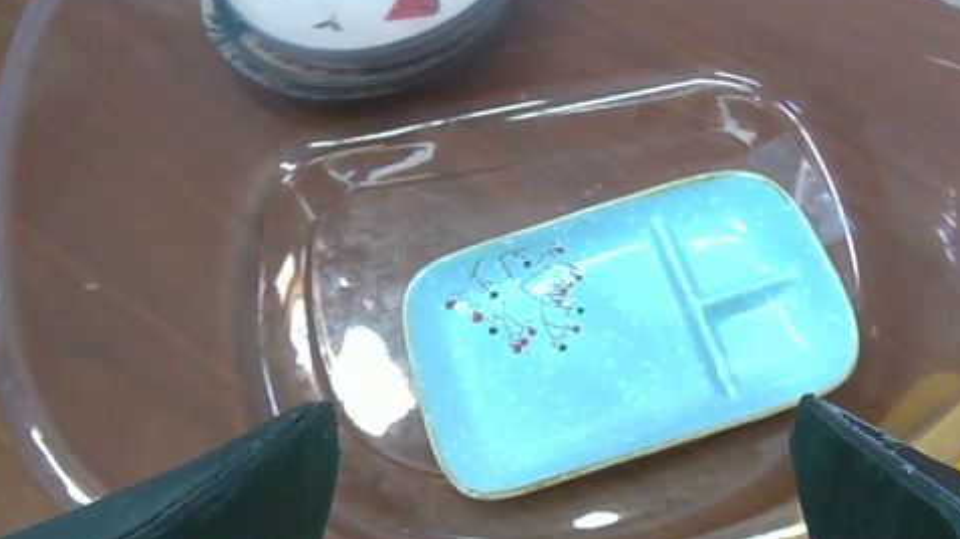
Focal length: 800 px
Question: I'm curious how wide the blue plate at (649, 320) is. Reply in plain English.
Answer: Looks like 13.4 centimeters.

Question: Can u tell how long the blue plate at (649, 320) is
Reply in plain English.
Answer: Probably 22.1 centimeters.

